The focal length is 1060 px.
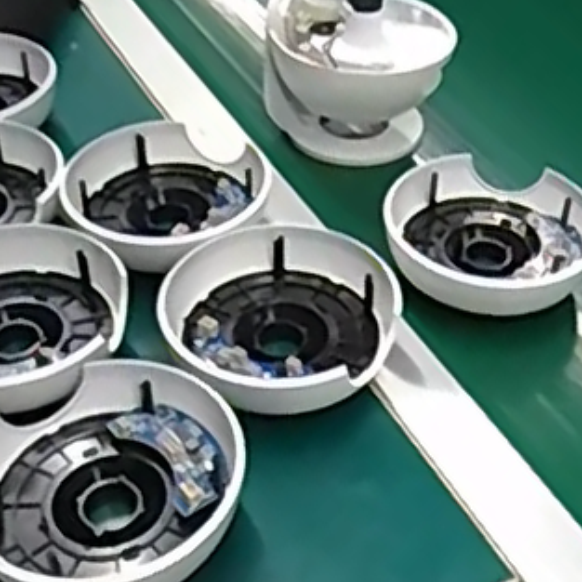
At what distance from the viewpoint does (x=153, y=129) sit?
64.2cm

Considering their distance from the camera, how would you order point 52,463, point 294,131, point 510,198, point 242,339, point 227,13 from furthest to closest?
1. point 227,13
2. point 294,131
3. point 510,198
4. point 242,339
5. point 52,463

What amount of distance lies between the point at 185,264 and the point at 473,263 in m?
0.167

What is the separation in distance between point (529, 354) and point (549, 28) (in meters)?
0.830

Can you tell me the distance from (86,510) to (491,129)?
1037mm

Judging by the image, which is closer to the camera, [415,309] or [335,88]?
[415,309]

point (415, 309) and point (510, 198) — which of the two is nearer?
point (415, 309)

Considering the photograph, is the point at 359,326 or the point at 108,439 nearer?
the point at 108,439

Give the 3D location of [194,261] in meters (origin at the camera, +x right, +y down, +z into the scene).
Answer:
(-0.050, -0.016, 0.551)

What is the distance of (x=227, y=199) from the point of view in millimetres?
610

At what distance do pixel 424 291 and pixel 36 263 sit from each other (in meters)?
0.209

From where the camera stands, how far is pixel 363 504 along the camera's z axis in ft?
1.573

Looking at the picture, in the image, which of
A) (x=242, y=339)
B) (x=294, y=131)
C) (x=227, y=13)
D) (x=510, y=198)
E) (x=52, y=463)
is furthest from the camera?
(x=227, y=13)

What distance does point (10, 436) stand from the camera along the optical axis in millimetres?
478

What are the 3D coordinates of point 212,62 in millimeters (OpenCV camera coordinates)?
(-84, -247, 1136)

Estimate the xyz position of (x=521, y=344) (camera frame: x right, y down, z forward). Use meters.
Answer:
(0.129, 0.030, 0.592)

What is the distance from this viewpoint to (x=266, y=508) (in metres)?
0.475

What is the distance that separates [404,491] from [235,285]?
5.81 inches

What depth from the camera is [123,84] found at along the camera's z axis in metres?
0.834

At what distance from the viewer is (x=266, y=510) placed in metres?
0.475

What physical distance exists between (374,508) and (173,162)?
27.0 centimetres

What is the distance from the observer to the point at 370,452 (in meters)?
0.500

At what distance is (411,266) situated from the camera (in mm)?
566
